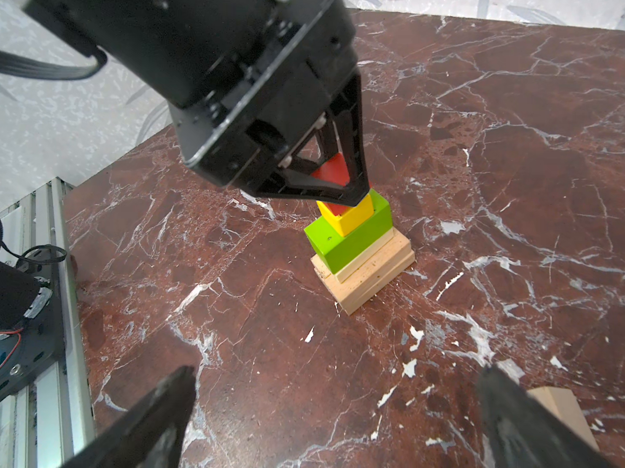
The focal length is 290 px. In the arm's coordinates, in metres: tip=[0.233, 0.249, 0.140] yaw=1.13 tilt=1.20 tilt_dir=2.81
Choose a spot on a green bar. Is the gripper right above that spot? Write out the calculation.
Green bar: at (337, 249)
Spot straight below the gripper: (383, 432)
Offset right in the image ≈ -0.012 m
Offset up in the image ≈ 0.094 m
Image right, in the arm's axes = (cos(yaw), sin(yaw)) = (cos(1.13), sin(1.13)) = (0.427, 0.904)
Image up, in the arm's axes = (-sin(yaw), cos(yaw)) = (-0.904, 0.427)
Move = offset right × image right + offset up × image up = -0.012 × (0.427, 0.904) + 0.094 × (-0.904, 0.427) = (-0.090, 0.029) m
Target = tip + move = (0.233, 0.249) + (-0.090, 0.029) = (0.143, 0.278) m
Length of the move = √((-0.090)² + 0.029²) = 0.095 m
Lined up (within 0.02 m)? 0.095 ≥ 0.02, so no
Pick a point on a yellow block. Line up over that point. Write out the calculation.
Yellow block: at (348, 221)
Spot straight below the gripper: (383, 432)
Offset right in the image ≈ 0.000 m
Offset up in the image ≈ 0.102 m
Image right, in the arm's axes = (cos(yaw), sin(yaw)) = (cos(1.13), sin(1.13)) = (0.427, 0.904)
Image up, in the arm's axes = (-sin(yaw), cos(yaw)) = (-0.904, 0.427)
Move = offset right × image right + offset up × image up = 0.000 × (0.427, 0.904) + 0.102 × (-0.904, 0.427) = (-0.092, 0.044) m
Target = tip + move = (0.233, 0.249) + (-0.092, 0.044) = (0.141, 0.293) m
Length of the move = √((-0.092)² + 0.044²) = 0.102 m
Lined up already (within 0.02 m)? 0.102 ≥ 0.02, so no
